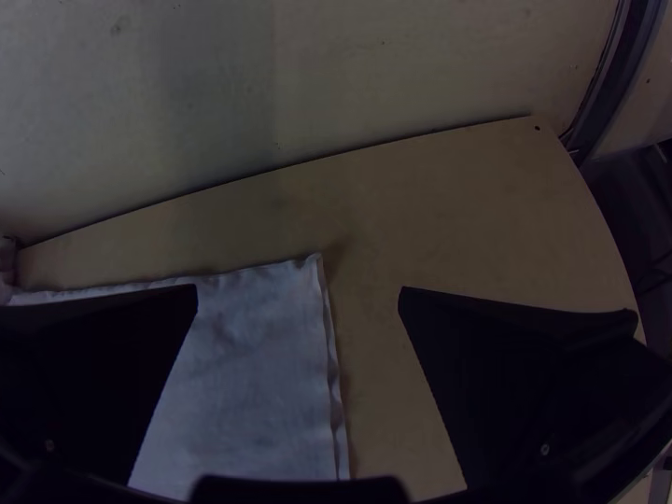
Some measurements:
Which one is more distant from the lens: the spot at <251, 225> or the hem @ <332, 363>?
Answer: The spot at <251, 225>
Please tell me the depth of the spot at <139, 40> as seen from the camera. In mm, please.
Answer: About 160 millimetres
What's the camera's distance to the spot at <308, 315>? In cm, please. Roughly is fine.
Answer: About 24 centimetres
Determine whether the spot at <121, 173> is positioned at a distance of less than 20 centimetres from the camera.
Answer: No
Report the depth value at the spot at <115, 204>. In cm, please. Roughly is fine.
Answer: About 31 centimetres
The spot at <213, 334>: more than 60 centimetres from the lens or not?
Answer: No
